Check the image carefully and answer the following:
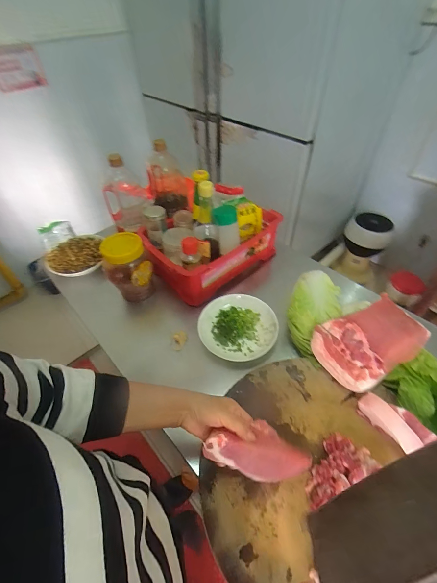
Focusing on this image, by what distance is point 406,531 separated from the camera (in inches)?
9.45

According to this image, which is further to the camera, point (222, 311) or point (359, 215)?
point (359, 215)

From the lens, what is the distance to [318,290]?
25.12 inches

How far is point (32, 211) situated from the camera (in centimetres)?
155.3

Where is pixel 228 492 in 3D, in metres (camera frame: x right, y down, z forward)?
(0.014, 0.303, 0.417)

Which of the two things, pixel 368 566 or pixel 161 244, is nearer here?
pixel 368 566

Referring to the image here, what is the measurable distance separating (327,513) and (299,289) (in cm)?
43.4

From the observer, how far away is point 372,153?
170.5cm

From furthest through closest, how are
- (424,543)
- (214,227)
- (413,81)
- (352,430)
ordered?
(413,81), (214,227), (352,430), (424,543)

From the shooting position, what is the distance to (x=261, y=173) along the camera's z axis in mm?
1429

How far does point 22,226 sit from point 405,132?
2.19m

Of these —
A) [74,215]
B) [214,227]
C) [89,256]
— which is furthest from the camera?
[74,215]

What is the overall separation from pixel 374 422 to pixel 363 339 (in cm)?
13.7

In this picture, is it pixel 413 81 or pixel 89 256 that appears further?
pixel 413 81

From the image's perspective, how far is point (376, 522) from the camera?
26.3 centimetres

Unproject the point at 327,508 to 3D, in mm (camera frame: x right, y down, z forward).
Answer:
(119, 238, 304)

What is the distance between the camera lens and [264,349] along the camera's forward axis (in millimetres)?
603

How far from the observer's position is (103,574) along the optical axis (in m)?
0.17

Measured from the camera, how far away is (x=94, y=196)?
1.63m

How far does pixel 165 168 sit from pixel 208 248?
26.1 cm

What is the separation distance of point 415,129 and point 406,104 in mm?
136

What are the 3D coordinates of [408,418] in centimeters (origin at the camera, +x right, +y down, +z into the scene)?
(30.1, 20.1, 43.9)

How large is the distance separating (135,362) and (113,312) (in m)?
0.16
